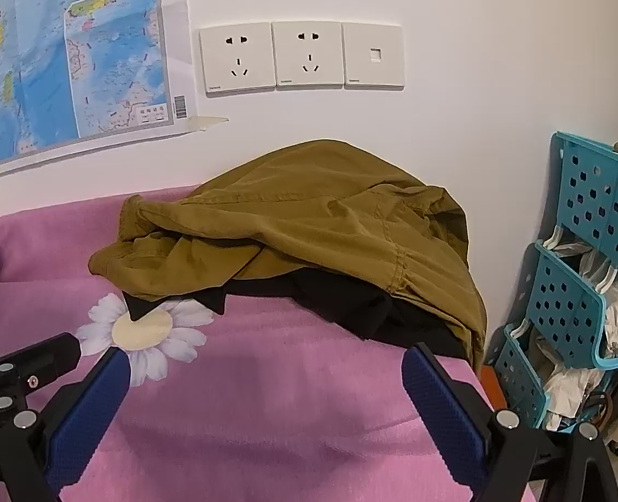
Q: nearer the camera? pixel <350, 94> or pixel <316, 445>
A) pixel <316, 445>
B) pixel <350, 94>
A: A)
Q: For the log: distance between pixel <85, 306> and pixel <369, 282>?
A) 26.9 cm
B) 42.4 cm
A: A)
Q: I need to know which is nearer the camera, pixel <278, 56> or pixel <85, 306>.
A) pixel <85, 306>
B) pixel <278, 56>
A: A)
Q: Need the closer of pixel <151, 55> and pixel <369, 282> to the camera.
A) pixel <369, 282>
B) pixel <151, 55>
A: A)
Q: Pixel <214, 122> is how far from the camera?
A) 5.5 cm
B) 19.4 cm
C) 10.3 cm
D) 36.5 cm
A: D)
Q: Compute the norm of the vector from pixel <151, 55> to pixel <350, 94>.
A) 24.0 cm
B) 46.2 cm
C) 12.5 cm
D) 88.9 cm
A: A)
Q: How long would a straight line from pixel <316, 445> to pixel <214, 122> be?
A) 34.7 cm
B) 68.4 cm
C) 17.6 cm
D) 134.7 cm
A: A)
